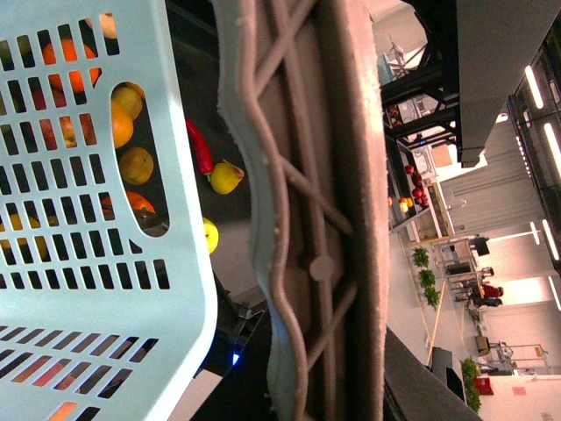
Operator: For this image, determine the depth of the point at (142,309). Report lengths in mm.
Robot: 253
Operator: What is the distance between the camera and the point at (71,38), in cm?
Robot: 22.5
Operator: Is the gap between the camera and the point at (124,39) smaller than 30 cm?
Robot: yes
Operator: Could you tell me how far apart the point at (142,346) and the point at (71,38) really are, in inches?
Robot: 8.2
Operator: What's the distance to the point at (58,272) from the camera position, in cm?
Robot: 25.2
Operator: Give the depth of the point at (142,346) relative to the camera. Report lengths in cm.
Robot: 23.8
